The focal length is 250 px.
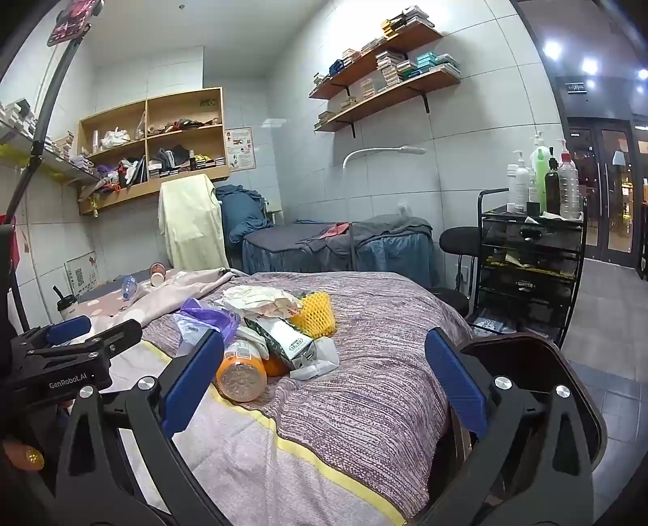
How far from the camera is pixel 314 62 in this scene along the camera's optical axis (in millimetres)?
1834

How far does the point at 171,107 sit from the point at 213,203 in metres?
1.20

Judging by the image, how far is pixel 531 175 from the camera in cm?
53.2

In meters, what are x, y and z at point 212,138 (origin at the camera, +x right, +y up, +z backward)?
(-1.042, 1.129, -1.916)

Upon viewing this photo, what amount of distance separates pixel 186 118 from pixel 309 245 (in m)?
1.88

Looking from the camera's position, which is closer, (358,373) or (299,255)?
(358,373)

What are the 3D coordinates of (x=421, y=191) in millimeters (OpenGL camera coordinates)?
(565, 413, -1356)

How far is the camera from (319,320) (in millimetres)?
417

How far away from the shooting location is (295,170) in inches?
105.32

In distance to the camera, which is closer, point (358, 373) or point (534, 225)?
point (358, 373)

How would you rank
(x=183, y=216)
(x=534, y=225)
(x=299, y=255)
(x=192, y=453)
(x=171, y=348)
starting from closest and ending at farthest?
1. (x=192, y=453)
2. (x=171, y=348)
3. (x=534, y=225)
4. (x=299, y=255)
5. (x=183, y=216)

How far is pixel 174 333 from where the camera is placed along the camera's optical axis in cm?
47.3

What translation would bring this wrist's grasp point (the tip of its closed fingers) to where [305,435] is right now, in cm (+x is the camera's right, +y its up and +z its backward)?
(-1.8, -11.4, -4.9)

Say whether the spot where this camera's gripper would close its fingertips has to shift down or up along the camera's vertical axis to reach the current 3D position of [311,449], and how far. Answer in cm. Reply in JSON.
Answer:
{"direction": "down", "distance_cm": 11.9}

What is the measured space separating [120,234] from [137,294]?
164.5 centimetres

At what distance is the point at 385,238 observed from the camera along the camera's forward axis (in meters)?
1.07

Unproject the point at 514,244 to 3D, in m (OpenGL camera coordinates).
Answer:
(0.532, 0.047, -0.555)

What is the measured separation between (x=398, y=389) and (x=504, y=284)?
0.62 metres

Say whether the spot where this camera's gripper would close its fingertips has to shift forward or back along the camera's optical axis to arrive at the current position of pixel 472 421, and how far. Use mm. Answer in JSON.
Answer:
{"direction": "back", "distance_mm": 68}

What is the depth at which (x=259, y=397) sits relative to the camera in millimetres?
271

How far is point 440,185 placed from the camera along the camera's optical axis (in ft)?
4.02

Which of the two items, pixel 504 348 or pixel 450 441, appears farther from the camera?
pixel 504 348

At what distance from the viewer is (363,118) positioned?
1.57 m

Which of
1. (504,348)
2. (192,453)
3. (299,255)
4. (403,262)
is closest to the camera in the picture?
(192,453)

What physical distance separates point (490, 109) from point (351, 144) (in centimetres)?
112.7

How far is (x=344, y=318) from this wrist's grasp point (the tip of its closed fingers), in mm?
302

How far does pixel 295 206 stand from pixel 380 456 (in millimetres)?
2857
